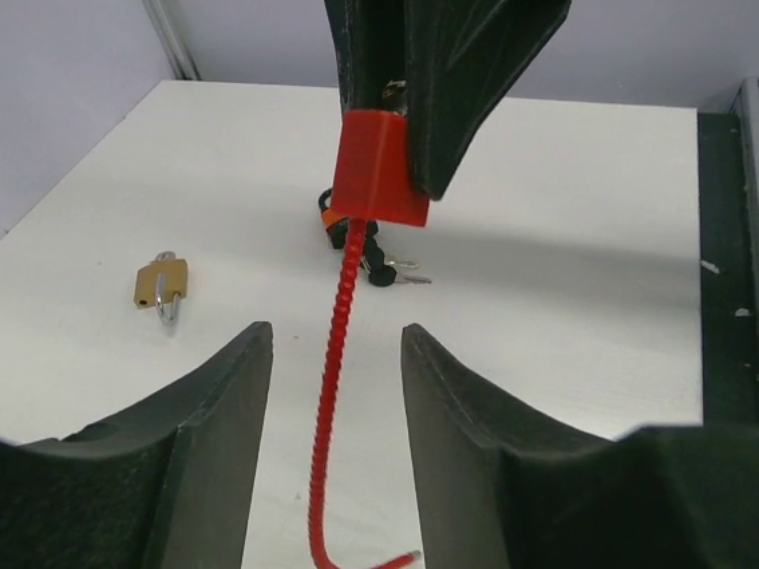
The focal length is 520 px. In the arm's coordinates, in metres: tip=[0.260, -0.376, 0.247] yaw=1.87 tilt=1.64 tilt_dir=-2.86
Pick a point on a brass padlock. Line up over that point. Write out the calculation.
Brass padlock: at (161, 284)
Spot straight below the gripper: (401, 558)
Error right in the picture ~ -0.186 m
Error up in the picture ~ 0.209 m
Picture right, in the arm's axes = (cos(yaw), sin(yaw)) = (cos(1.87), sin(1.87)) = (-0.295, 0.956)
Picture up, in the arm's axes = (-sin(yaw), cos(yaw)) = (-0.956, -0.295)
Move = error right * picture right + error up * picture up = -0.186 * (-0.295, 0.956) + 0.209 * (-0.956, -0.295) = (-0.145, -0.239) m
Goal = tip + move = (0.260, -0.376) + (-0.145, -0.239) = (0.115, -0.615) m
Distance to move = sqrt((-0.145)**2 + (-0.239)**2) = 0.280 m
Already lined up (within 0.02 m)? 0.280 >= 0.02, so no
